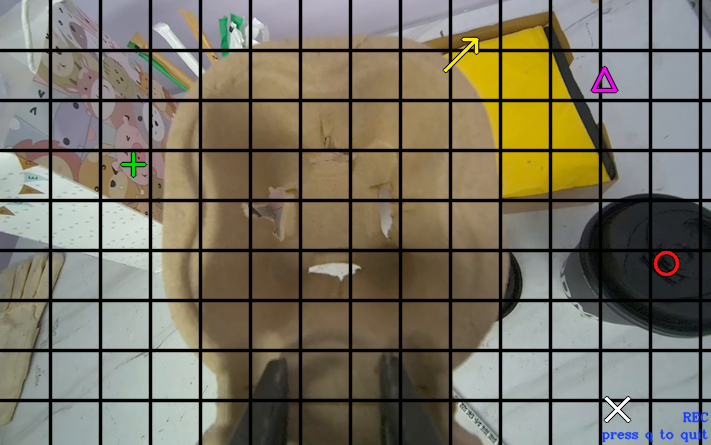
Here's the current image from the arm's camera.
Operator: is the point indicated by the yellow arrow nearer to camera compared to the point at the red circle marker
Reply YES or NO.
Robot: NO.
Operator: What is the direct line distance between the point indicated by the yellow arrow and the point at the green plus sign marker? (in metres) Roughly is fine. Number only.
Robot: 0.43
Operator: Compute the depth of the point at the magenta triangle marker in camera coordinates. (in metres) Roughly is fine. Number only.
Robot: 0.39
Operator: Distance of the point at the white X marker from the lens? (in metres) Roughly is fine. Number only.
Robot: 0.31
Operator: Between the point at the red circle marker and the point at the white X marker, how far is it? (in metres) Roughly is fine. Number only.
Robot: 0.15
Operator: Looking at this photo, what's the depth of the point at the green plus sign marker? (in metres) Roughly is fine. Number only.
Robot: 0.32
